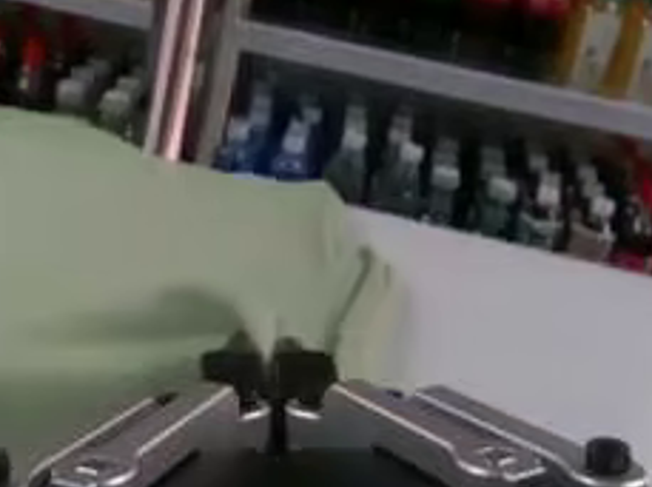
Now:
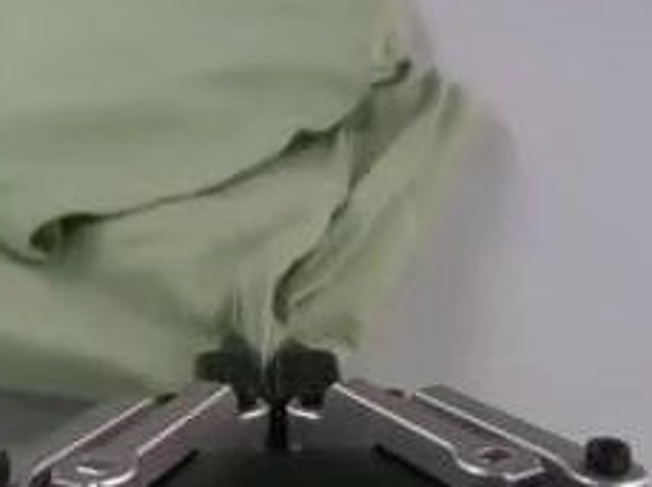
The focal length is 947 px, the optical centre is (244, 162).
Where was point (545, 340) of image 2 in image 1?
out of view
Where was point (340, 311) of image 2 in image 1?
out of view
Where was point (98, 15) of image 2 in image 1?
out of view
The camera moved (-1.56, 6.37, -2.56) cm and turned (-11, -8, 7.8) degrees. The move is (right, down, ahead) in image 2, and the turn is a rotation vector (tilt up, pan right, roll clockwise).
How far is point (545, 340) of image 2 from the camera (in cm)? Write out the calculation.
Match in image 1: out of view, so can't triangulate
Estimated depth ≈ 27.5 cm
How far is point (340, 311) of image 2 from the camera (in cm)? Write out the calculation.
Match in image 1: out of view, so can't triangulate
Estimated depth ≈ 28.1 cm
